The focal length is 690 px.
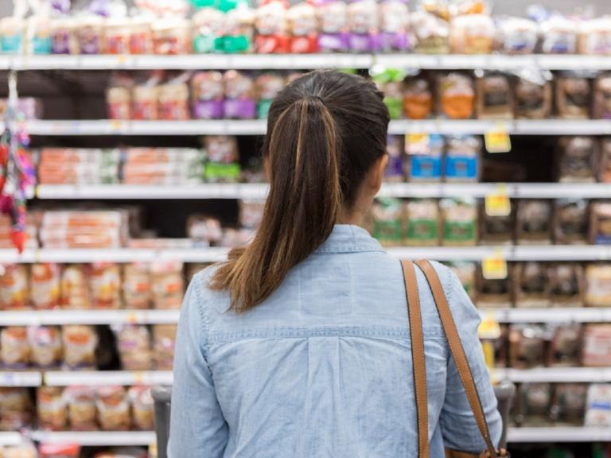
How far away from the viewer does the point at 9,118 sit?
127 inches

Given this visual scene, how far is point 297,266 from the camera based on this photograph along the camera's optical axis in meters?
1.12

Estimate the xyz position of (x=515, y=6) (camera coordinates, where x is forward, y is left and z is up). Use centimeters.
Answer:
(376, -115, 122)

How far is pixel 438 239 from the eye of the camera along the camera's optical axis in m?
3.32

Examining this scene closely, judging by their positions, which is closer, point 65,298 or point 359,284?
point 359,284

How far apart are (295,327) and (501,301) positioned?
8.08 feet

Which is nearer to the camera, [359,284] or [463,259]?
[359,284]

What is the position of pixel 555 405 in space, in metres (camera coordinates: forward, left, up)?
(3.38, -1.24, -0.87)

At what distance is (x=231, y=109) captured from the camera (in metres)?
3.30

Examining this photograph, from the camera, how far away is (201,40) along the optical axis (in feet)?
10.6

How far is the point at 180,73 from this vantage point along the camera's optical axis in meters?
3.55

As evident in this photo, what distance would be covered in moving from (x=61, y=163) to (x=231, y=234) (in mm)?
868

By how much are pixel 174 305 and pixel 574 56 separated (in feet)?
7.28

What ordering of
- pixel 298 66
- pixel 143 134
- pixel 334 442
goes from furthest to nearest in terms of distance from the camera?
1. pixel 143 134
2. pixel 298 66
3. pixel 334 442

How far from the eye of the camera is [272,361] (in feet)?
3.57

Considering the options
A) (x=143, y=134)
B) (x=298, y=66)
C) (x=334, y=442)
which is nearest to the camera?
(x=334, y=442)

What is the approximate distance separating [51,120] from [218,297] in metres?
2.86

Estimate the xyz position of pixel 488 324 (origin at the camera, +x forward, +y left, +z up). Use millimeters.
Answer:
(3222, -861, -446)

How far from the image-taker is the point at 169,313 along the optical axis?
3.34 metres

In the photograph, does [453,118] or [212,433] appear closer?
[212,433]

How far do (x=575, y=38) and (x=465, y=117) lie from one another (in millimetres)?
631

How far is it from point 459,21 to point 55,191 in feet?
6.79

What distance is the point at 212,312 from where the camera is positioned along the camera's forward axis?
1.13m
